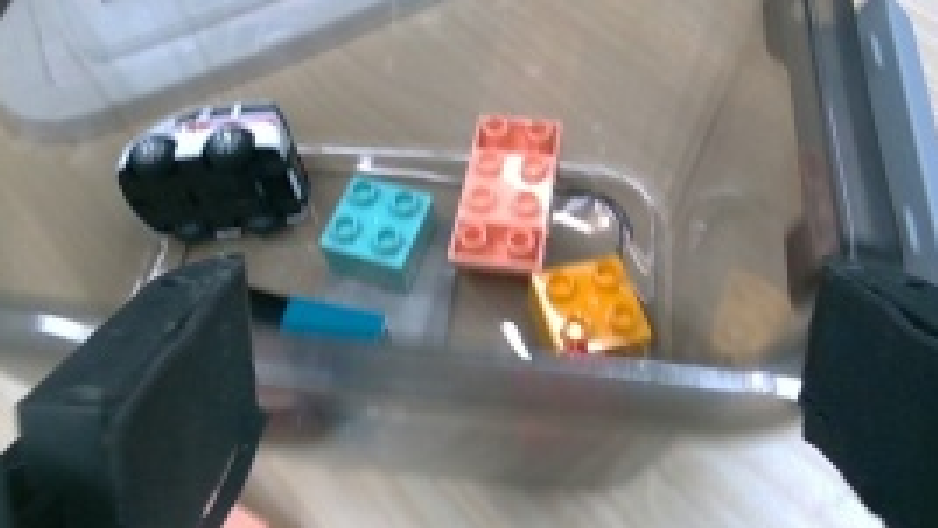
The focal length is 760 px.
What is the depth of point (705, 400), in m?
0.121
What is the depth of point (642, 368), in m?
0.125
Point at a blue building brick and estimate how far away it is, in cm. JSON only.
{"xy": [376, 236], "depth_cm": 26.3}
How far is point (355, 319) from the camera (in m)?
0.235
